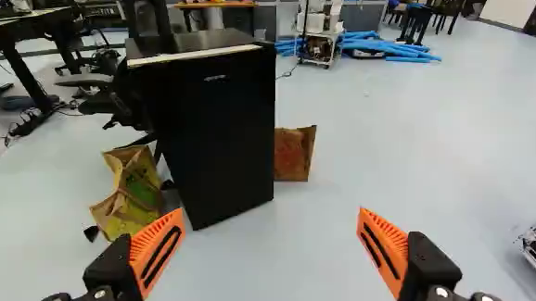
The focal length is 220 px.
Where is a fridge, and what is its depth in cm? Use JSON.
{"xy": [210, 138], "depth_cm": 82.8}
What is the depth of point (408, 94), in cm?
234.9
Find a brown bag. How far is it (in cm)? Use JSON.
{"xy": [295, 153], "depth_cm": 129.1}
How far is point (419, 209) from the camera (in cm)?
121.9
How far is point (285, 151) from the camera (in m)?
1.28
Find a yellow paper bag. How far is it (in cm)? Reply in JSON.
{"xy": [130, 194], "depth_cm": 100.3}
